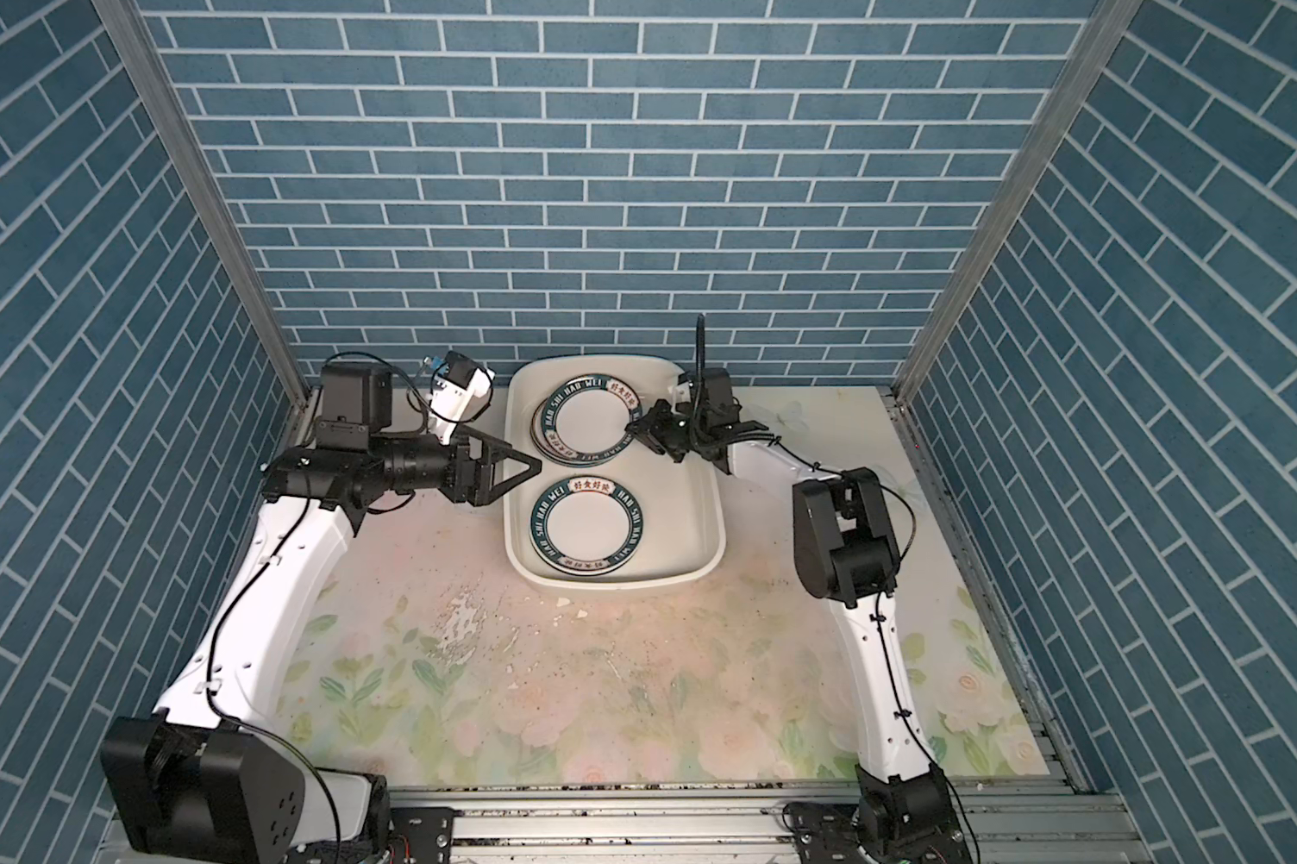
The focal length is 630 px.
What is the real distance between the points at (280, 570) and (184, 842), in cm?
18.1
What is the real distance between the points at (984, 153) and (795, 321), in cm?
36.0
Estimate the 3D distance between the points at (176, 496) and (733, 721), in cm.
82.3
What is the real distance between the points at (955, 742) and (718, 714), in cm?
30.8
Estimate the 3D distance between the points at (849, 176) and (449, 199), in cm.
60.0
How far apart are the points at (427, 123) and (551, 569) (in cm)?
66.4
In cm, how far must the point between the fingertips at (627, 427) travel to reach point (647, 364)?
13.2
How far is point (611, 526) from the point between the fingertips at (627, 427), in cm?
18.7
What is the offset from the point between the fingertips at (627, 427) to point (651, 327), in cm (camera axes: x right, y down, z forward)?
4.8, -18.4, 5.1
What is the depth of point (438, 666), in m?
0.894
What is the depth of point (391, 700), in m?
0.862
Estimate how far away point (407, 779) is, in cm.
79.6
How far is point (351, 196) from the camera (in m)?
0.963
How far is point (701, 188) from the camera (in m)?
0.954
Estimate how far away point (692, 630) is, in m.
0.926
